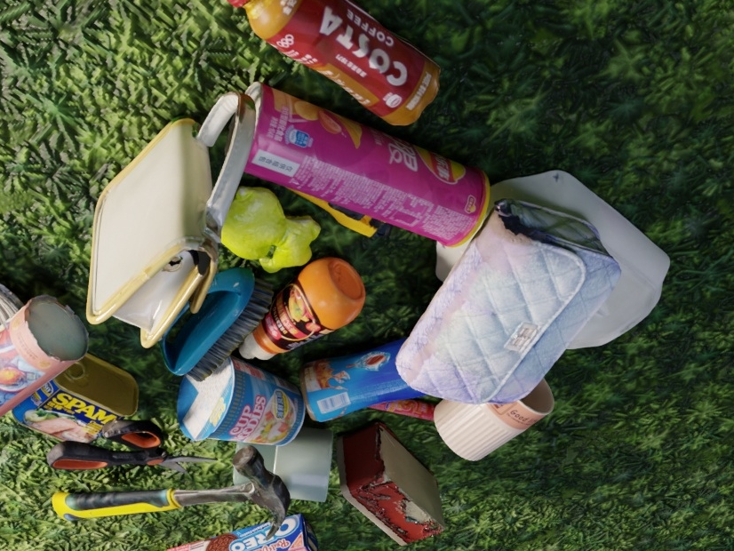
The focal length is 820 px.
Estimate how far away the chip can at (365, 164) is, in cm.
66.0
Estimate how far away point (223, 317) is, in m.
0.754
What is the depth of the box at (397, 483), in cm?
99.0
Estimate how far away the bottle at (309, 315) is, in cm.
79.0
